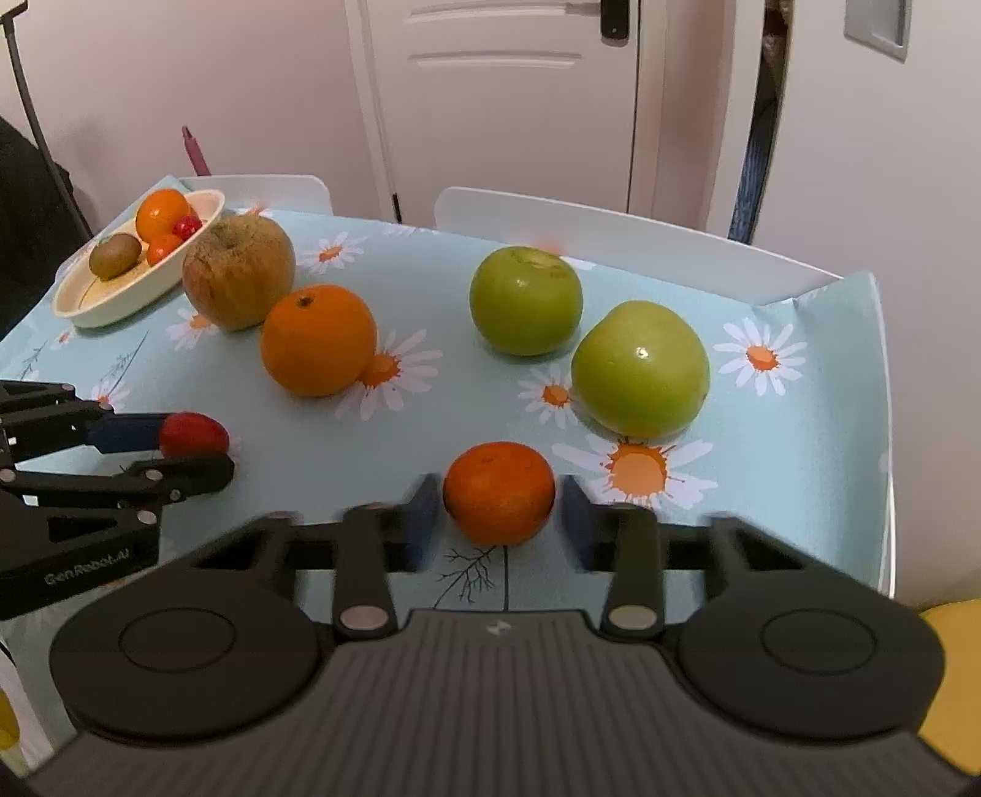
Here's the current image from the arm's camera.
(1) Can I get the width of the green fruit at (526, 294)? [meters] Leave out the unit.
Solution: 0.051
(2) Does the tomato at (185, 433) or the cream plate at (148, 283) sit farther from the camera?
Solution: cream plate
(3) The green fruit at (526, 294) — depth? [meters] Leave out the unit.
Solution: 0.193
